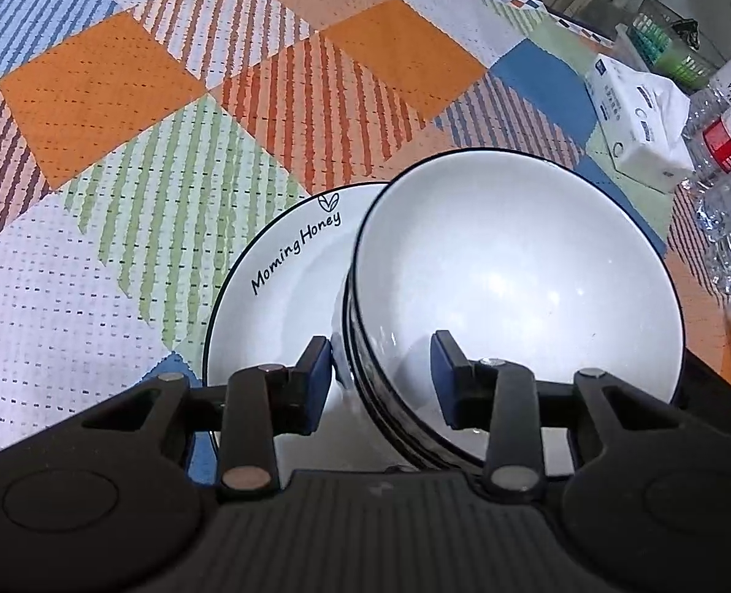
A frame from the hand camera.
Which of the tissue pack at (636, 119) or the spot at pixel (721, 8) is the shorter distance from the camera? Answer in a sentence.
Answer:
The nearer one is the tissue pack at (636, 119).
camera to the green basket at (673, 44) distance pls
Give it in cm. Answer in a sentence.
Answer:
I'd estimate 38.0 centimeters.
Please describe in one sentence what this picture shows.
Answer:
A black gripper is positioned at white dark-rimmed dishware on a multicoloured patchwork cloth, with a tissue pack, a green basket and clear bottles towards the upper right.
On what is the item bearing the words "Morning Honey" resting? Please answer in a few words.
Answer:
On a colourful patchwork-patterned cloth.
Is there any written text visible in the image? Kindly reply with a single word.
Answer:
Yes
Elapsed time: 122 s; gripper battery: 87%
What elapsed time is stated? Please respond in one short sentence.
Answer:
The stated elapsed time is 122 s.
